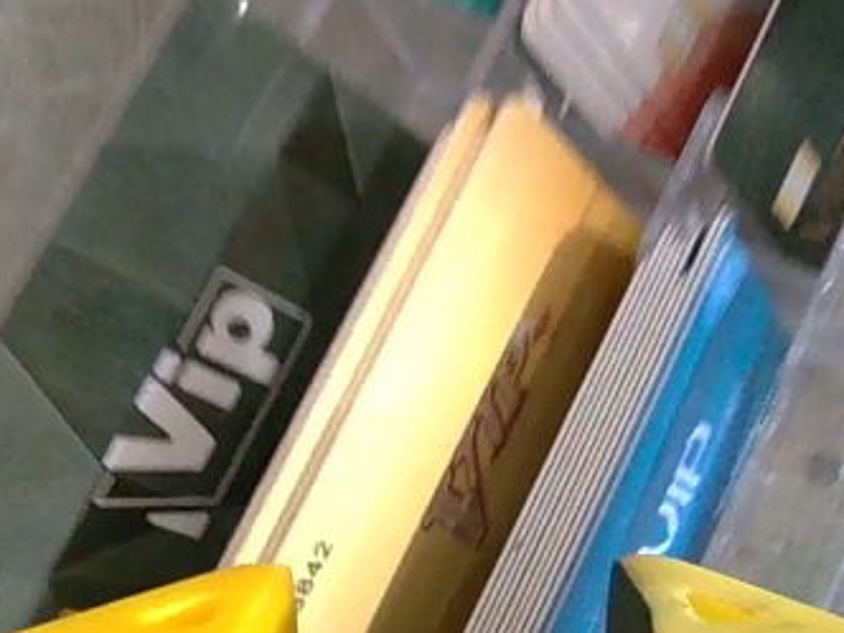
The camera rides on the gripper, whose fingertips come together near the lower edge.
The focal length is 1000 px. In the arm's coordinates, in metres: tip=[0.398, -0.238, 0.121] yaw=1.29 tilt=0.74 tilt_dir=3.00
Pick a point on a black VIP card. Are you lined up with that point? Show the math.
Black VIP card: pixel (130, 395)
Spot straight below the gripper: (469, 596)
Offset right in the image ~ -0.035 m
Offset up in the image ~ 0.023 m
Image right, in the arm's axes = (cos(yaw), sin(yaw)) = (cos(1.29), sin(1.29)) = (0.277, 0.961)
Image up, in the arm's axes = (-sin(yaw), cos(yaw)) = (-0.961, 0.277)
Move = offset right * image right + offset up * image up = -0.035 * (0.277, 0.961) + 0.023 * (-0.961, 0.277) = (-0.032, -0.027) m
Target = tip + move = (0.398, -0.238) + (-0.032, -0.027) = (0.366, -0.265) m
Distance to move = sqrt((-0.032)**2 + (-0.027)**2) = 0.042 m
Lined up (within 0.02 m)? 0.042 >= 0.02, so no
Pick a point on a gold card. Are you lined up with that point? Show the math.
Gold card: pixel (461, 344)
Spot straight below the gripper: (469, 596)
Offset right in the image ~ 0.001 m
Offset up in the image ~ 0.029 m
Image right, in the arm's axes = (cos(yaw), sin(yaw)) = (cos(1.29), sin(1.29)) = (0.277, 0.961)
Image up, in the arm's axes = (-sin(yaw), cos(yaw)) = (-0.961, 0.277)
Move = offset right * image right + offset up * image up = 0.001 * (0.277, 0.961) + 0.029 * (-0.961, 0.277) = (-0.028, 0.009) m
Target = tip + move = (0.398, -0.238) + (-0.028, 0.009) = (0.370, -0.229) m
Distance to move = sqrt((-0.028)**2 + 0.009**2) = 0.029 m
Lined up (within 0.02 m)? 0.029 >= 0.02, so no
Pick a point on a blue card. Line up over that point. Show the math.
Blue card: pixel (664, 522)
Spot straight below the gripper: (469, 596)
Offset right in the image ~ 0.026 m
Offset up in the image ~ 0.008 m
Image right, in the arm's axes = (cos(yaw), sin(yaw)) = (cos(1.29), sin(1.29)) = (0.277, 0.961)
Image up, in the arm's axes = (-sin(yaw), cos(yaw)) = (-0.961, 0.277)
Move = offset right * image right + offset up * image up = 0.026 * (0.277, 0.961) + 0.008 * (-0.961, 0.277) = (0.000, 0.027) m
Target = tip + move = (0.398, -0.238) + (0.000, 0.027) = (0.398, -0.211) m
Distance to move = sqrt(0.000**2 + 0.027**2) = 0.027 m
Already lined up (within 0.02 m)? 0.027 >= 0.02, so no
